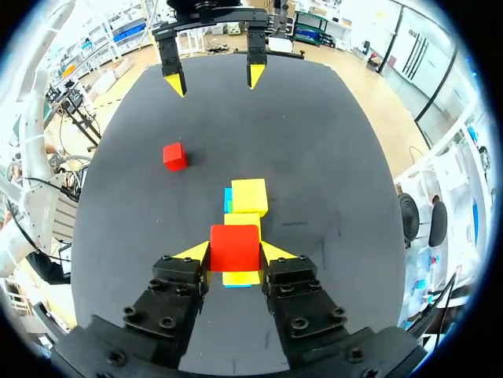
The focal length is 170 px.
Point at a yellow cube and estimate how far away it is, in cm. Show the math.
Pixel: (248, 192)
Endpoints: (233, 198), (267, 197)
Apparent size = sqrt((267 - 233)^2 + (198 - 197)^2) = 34 px
Actual size ≈ 2.9 cm
Distance = focal length * actual size / apparent size = 170 * 2.9 / 34 = 14.5 cm
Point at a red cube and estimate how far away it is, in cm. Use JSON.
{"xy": [174, 153], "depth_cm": 23.2}
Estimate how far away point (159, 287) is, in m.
0.060
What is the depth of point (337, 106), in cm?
32.3
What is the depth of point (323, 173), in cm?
25.0
